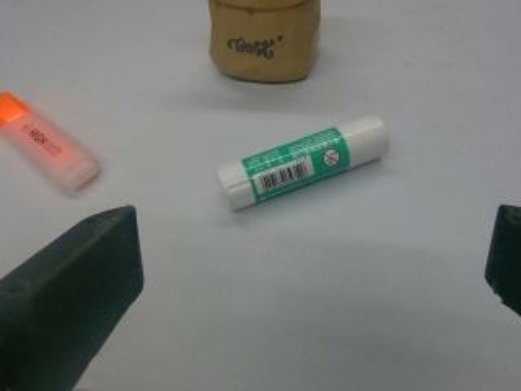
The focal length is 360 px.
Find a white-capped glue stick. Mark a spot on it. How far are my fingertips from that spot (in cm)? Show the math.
Where the fingertips would meet: pixel (307, 215), depth ≈ 11.2 cm
White-capped glue stick: pixel (339, 149), depth ≈ 19.0 cm
Forward = object depth - fingertip depth = 19.0 - 11.2 = 7.8 cm
Right of the fingertips ≈ 2.3 cm
Down from the fingertips ≈ -3.1 cm
Straight-line distance = √(forward² + right² + down²) = √(7.8² + 2.3² + (-3.1)²) = 8.7 cm
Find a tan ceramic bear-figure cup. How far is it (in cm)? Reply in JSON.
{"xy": [264, 30], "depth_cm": 22.4}
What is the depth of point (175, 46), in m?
0.308
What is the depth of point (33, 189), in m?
0.222
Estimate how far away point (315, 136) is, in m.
0.194
